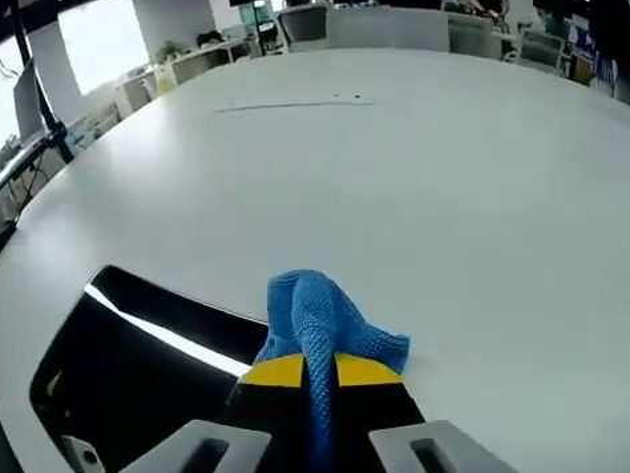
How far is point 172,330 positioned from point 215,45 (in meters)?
4.30

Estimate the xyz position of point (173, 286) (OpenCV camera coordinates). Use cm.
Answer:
(-10.2, 3.7, 18.3)

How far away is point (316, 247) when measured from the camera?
0.631 ft

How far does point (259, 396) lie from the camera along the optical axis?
7.4 cm

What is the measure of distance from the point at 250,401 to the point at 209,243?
0.16 meters

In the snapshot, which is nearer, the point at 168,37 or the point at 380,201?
the point at 380,201

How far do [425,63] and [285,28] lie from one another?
1.58 m

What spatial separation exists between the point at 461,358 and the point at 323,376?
80 millimetres

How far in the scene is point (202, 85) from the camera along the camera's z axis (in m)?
0.73

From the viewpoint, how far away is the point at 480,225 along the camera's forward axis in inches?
7.24

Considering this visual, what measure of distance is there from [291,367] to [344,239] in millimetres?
115

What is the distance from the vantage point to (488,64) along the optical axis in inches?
23.13

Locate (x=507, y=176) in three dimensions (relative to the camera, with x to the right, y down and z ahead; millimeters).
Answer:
(185, -57, 220)

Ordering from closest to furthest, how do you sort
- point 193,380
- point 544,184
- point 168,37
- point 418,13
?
point 193,380 < point 544,184 < point 418,13 < point 168,37

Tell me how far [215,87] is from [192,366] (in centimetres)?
73.9

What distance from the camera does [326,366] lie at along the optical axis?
3.79 inches

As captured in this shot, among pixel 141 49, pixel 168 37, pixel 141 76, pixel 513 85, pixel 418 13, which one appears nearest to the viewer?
pixel 513 85

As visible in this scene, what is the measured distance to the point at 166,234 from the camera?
22.9 cm

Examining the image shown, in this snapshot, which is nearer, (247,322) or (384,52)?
(247,322)

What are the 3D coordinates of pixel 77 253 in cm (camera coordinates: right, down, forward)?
(-26.9, 2.1, 23.5)

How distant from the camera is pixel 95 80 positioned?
3.04 meters

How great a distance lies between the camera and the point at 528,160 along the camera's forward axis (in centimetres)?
23.5

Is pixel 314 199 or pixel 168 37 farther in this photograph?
pixel 168 37
